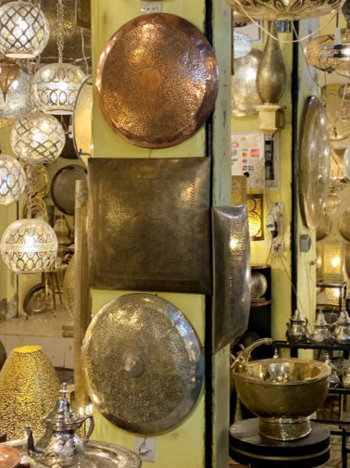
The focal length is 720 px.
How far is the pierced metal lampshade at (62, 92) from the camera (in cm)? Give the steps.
Opposite edges: (58, 62), (58, 115)
Physical span: about 21.4 cm
Span in pixels = 115 - 62 = 53 px
Distance = focal length * physical span / span in pixels = 720 * 21.4 / 53 = 290.7 cm
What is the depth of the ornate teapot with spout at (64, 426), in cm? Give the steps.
Opposite edges: (70, 401), (27, 454)
Physical span: about 14.3 cm
Span in pixels = sqrt((70 - 27)^2 + (454 - 401)^2) = 68 px
Distance = focal length * physical span / span in pixels = 720 * 14.3 / 68 = 151.4 cm
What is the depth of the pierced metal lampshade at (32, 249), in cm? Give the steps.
Opposite edges: (0, 246), (58, 246)
Physical span: about 24.0 cm
Span in pixels = 58 - 0 = 58 px
Distance = focal length * physical span / span in pixels = 720 * 24.0 / 58 = 297.9 cm
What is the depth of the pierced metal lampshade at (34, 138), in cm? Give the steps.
Opposite edges: (9, 138), (66, 138)
Physical span: about 22.4 cm
Span in pixels = 66 - 9 = 57 px
Distance = focal length * physical span / span in pixels = 720 * 22.4 / 57 = 282.9 cm
